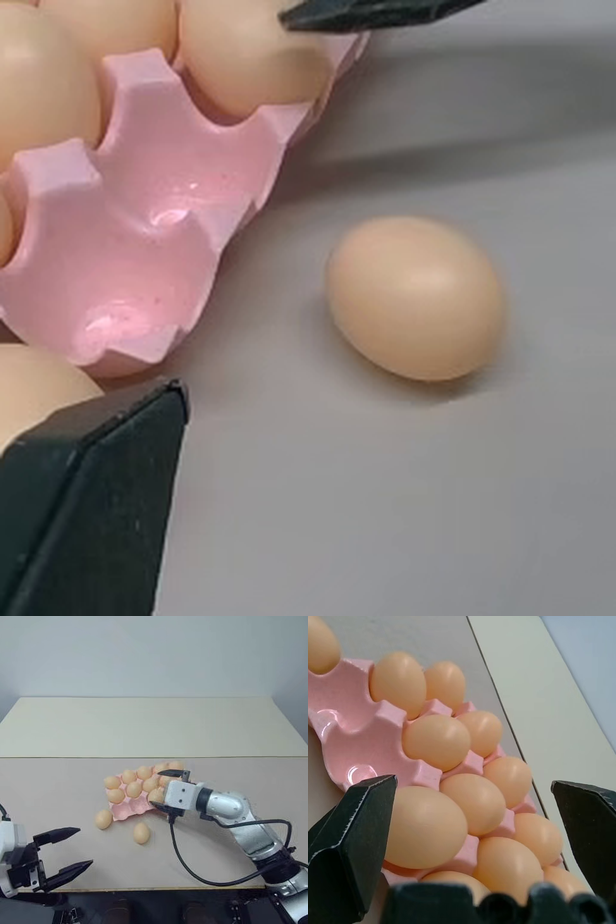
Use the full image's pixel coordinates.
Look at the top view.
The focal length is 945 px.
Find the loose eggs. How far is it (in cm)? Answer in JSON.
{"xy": [416, 299], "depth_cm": 22.3}
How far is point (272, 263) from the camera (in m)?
0.27
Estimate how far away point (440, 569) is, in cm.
20.7
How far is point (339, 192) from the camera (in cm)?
29.4
